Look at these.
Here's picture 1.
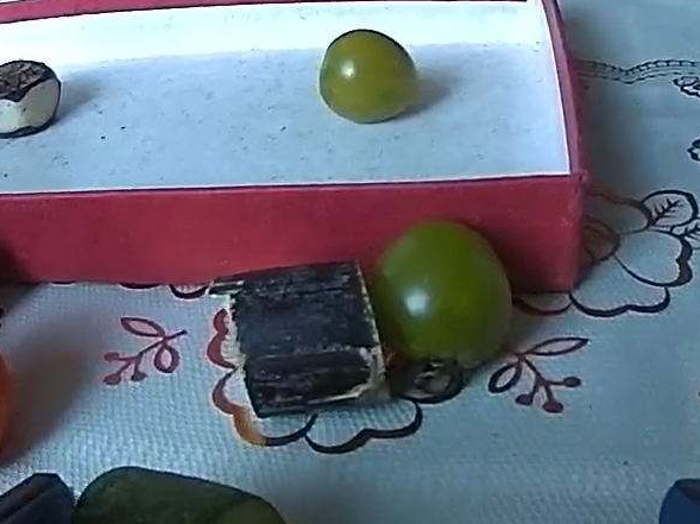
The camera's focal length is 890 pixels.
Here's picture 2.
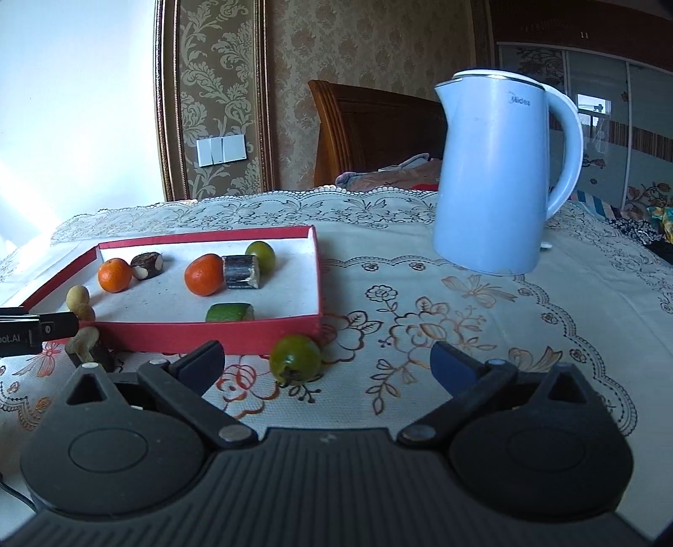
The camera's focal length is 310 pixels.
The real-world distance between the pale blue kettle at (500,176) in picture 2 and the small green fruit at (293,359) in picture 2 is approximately 278 millimetres.
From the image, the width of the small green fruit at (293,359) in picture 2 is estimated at 33 millimetres.
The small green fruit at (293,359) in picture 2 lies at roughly 184 millimetres from the camera.
